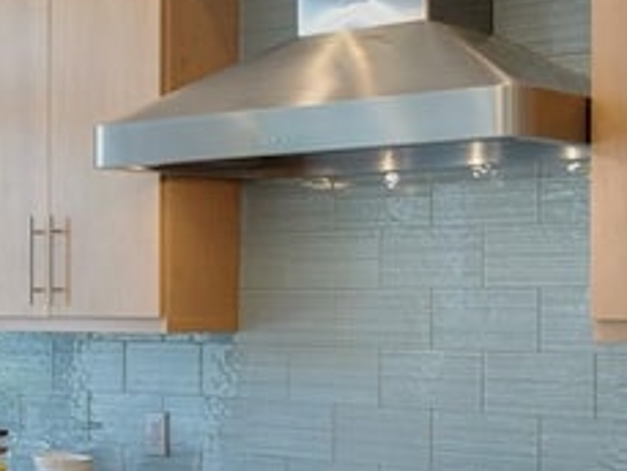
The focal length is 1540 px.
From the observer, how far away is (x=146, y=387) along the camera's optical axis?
405cm

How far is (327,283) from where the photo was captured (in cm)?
371

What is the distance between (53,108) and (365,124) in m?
1.10

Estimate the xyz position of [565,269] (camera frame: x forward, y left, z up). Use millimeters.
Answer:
(3353, -538, -74)

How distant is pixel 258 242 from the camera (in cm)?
384

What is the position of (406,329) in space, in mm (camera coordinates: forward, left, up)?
(3572, -213, -218)

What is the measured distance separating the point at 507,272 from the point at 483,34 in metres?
0.52

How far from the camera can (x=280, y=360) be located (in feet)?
12.5

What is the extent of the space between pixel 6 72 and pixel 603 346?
1.66 m

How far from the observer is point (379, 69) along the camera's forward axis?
314cm

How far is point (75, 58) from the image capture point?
12.4 ft

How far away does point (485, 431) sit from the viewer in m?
3.45

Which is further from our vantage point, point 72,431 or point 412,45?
point 72,431

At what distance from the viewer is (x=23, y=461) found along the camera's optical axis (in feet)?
14.1

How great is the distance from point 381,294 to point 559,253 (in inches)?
18.1

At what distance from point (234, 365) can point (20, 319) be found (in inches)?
22.0

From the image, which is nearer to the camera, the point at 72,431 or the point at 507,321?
the point at 507,321

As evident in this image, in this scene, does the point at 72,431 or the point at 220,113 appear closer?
the point at 220,113

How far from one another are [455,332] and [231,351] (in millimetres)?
660

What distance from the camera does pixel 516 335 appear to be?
341 cm

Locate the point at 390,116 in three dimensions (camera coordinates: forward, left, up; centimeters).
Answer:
(299, -15, 23)
